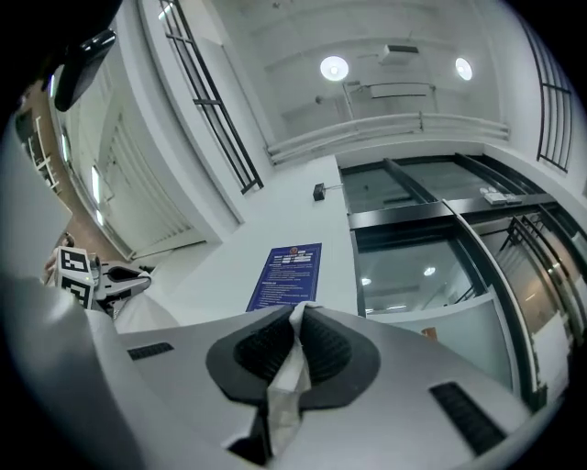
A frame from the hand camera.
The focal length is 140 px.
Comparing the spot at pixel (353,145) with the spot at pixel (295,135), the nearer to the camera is the spot at pixel (353,145).
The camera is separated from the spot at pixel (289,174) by 2.15 metres.
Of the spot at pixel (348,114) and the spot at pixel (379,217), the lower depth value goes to the spot at pixel (379,217).
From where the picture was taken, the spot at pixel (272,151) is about 2.73 metres away.
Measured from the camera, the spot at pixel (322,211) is 0.93 metres away.
